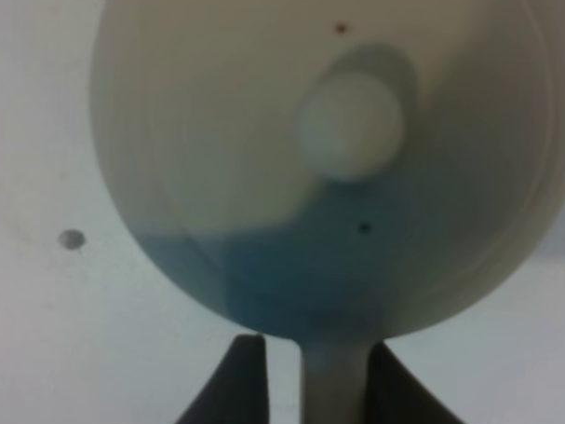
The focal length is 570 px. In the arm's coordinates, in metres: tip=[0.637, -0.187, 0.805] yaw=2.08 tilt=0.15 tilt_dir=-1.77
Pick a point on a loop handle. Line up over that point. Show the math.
Loop handle: pixel (334, 400)
Going straight down, the gripper lands at: (301, 278)
Offset right in the image: about 0.008 m
Offset up in the image: about 0.000 m
Image right, in the arm's axes = (cos(yaw), sin(yaw)) = (cos(2.08), sin(2.08)) = (-0.487, 0.873)
Image up, in the arm's axes = (-sin(yaw), cos(yaw)) = (-0.873, -0.487)
Move = offset right * image right + offset up * image up = 0.008 * (-0.487, 0.873) + 0.000 * (-0.873, -0.487) = (-0.004, 0.007) m
New position = tip + move = (0.637, -0.187) + (-0.004, 0.007) = (0.633, -0.180) m
Length of the move = sqrt((-0.004)^2 + 0.007^2) = 0.008 m
Lined up already (within 0.02 m)? 0.008 < 0.02, so yes
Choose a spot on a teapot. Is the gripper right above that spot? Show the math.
Teapot: pixel (260, 129)
Going straight down, the gripper lands at: (301, 278)
Offset right in the image: about -0.012 m
Offset up in the image: about 0.041 m
Image right, in the arm's axes = (cos(yaw), sin(yaw)) = (cos(2.08), sin(2.08)) = (-0.487, 0.873)
Image up, in the arm's axes = (-sin(yaw), cos(yaw)) = (-0.873, -0.487)
Move = offset right * image right + offset up * image up = -0.012 * (-0.487, 0.873) + 0.041 * (-0.873, -0.487) = (-0.030, -0.030) m
New position = tip + move = (0.637, -0.187) + (-0.030, -0.030) = (0.607, -0.217) m
Length of the move = sqrt((-0.030)^2 + (-0.030)^2) = 0.042 m
Lined up (within 0.02 m)? 0.042 >= 0.02, so no
